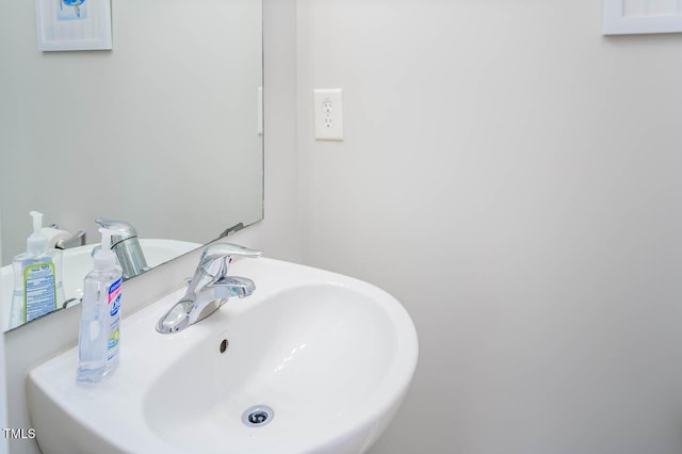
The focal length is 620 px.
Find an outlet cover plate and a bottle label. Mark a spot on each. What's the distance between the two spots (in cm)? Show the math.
Outlet cover plate: at (328, 114), depth ≈ 129.2 cm
Bottle label: at (114, 319), depth ≈ 76.9 cm
Offset in the image plane ≈ 42.9 cm
Depth offset = 129.2 − 76.9 = 52.3 cm
Straight-line distance = √(offset in the image plane² + depth offset²) = √(42.9² + 52.3²) = 67.6 cm
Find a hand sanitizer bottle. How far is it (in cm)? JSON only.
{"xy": [100, 315], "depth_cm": 75.1}
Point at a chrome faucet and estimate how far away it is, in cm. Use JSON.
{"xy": [209, 287], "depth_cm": 90.9}
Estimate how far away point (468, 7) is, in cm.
113.7
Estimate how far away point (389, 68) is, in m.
1.22
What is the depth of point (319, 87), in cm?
129.8
